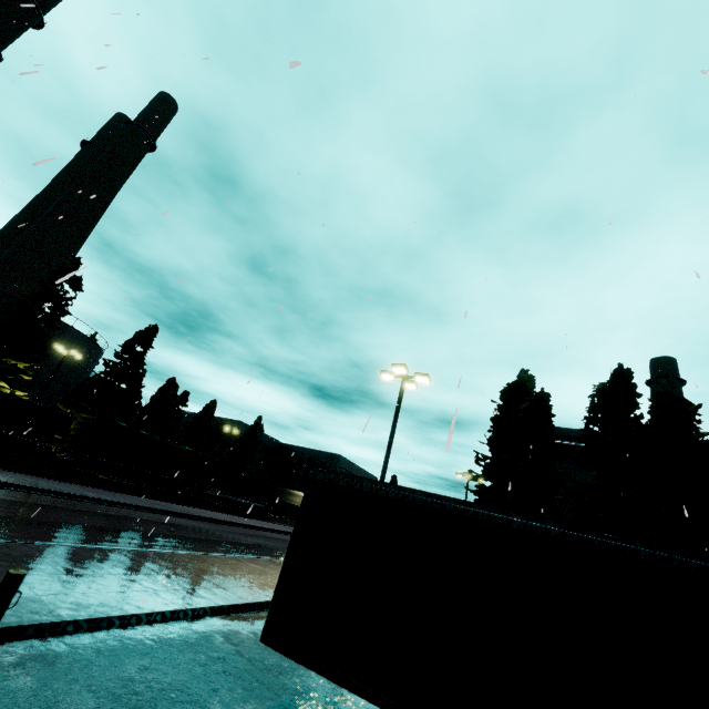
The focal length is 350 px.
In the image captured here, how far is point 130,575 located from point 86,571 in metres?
1.06

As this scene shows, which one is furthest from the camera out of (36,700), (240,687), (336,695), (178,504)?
(178,504)

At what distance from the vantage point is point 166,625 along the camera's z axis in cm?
779

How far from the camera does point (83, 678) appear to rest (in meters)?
5.15

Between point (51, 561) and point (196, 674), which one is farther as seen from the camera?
point (51, 561)

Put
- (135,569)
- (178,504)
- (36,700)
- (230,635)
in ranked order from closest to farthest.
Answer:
(36,700) → (230,635) → (135,569) → (178,504)

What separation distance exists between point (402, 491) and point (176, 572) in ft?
31.9

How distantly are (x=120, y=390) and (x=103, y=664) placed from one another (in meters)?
41.0

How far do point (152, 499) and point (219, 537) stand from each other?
13.6 metres

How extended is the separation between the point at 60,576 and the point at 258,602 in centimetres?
518

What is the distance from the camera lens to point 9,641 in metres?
5.57

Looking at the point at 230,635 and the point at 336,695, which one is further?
the point at 230,635

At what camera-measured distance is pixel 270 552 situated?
75.2 ft

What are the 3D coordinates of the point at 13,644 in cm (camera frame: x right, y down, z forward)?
(-533, 453, 555)

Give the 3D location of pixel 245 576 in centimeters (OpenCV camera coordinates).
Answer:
(-407, 829, 1323)

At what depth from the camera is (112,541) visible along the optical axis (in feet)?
45.4

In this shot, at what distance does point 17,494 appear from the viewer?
17359mm

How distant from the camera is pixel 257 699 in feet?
19.4

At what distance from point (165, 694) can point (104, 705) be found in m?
0.89

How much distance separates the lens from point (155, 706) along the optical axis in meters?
5.02

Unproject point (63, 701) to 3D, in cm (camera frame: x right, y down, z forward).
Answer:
(-376, 449, 459)

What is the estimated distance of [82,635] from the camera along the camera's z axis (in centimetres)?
640

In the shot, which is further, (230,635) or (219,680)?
(230,635)
